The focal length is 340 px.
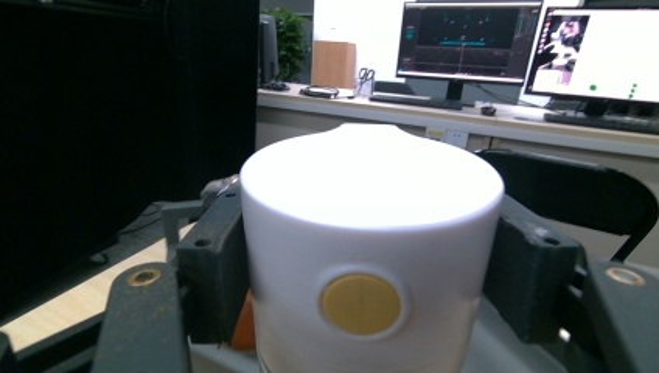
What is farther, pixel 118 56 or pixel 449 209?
pixel 118 56

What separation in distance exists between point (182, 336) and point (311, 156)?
0.158 ft

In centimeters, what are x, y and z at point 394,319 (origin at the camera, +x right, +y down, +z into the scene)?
(1.3, 2.5, 6.4)

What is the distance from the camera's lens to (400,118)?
151.8 cm

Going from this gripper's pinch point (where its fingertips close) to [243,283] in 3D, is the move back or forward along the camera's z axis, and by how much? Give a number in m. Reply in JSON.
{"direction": "back", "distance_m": 0.028}

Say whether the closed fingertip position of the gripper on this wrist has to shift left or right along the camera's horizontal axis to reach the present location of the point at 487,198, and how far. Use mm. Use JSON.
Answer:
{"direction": "right", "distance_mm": 23}

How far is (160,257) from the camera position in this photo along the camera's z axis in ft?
1.700

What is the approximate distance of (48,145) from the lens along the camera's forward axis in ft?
3.802

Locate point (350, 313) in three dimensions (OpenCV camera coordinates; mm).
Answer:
(4, 24, 64)

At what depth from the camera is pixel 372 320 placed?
0.064 m

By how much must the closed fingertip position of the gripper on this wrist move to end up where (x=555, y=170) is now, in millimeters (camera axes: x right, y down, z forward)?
(508, -48, 649)

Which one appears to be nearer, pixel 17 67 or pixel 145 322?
pixel 145 322

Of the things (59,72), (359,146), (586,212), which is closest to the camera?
(359,146)

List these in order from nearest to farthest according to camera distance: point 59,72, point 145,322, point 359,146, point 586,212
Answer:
1. point 145,322
2. point 359,146
3. point 586,212
4. point 59,72

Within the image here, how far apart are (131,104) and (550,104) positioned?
194.3 cm

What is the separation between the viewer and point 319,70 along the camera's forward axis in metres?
4.094

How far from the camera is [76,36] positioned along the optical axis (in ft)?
3.829

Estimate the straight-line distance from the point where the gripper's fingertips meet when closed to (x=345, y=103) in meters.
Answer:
1.547

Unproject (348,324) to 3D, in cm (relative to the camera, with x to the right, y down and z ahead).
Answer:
(0.4, 2.6, 6.5)

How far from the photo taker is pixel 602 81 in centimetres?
138.7

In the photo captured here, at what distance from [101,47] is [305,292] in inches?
61.08

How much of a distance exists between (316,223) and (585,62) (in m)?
1.796

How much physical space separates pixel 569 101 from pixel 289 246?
1992 millimetres

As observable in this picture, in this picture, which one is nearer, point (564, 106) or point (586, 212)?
point (586, 212)

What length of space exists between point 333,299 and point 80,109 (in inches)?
59.37

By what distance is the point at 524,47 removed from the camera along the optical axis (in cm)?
152.3

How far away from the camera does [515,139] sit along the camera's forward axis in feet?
4.470
